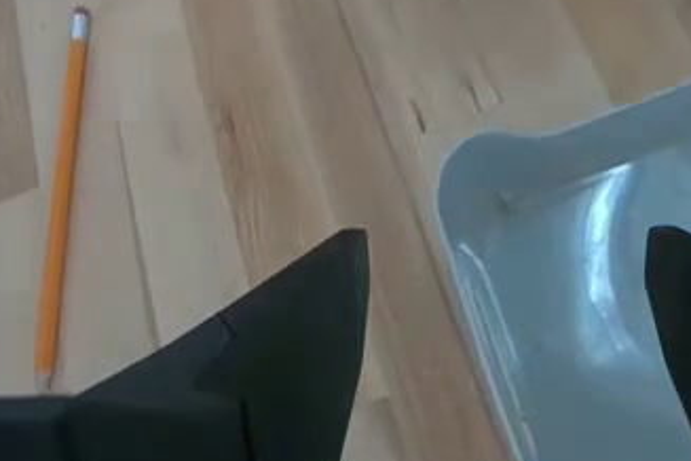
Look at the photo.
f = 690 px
For the gripper to line itself up with the pencil at pixel (x=66, y=157), does it need to move left or right?
Answer:
left
Is the gripper's fingertip position short of the pencil at pixel (x=66, y=157) after moving 10 inches forward?
Answer:
no
